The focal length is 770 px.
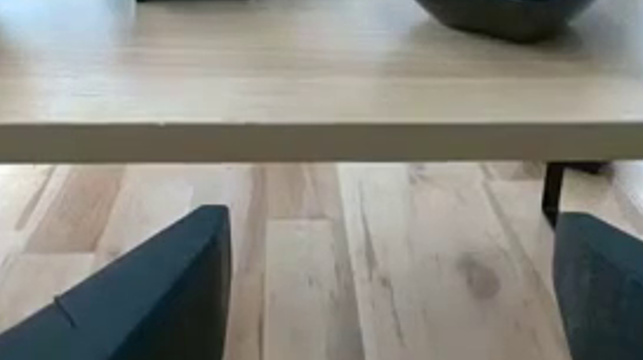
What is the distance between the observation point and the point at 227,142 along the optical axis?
0.708 ft

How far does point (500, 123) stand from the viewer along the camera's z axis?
0.215 m

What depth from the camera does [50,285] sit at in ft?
1.296

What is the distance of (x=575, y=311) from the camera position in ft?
0.326

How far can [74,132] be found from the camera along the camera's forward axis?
0.700 feet

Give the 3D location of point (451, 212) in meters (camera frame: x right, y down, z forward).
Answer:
(0.077, 0.019, 0.455)

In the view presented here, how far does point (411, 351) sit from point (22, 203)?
0.829ft

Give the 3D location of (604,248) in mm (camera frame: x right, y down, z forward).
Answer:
(34, 8, 93)

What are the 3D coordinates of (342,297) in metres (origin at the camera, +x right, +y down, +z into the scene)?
(0.011, 0.059, 0.391)

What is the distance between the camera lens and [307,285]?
0.398 metres

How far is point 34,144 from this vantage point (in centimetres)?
21.5

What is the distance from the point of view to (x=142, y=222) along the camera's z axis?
44.6cm

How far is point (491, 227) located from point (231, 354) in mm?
171

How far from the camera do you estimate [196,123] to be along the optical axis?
21.3 cm

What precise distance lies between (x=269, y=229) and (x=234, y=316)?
7.3 cm
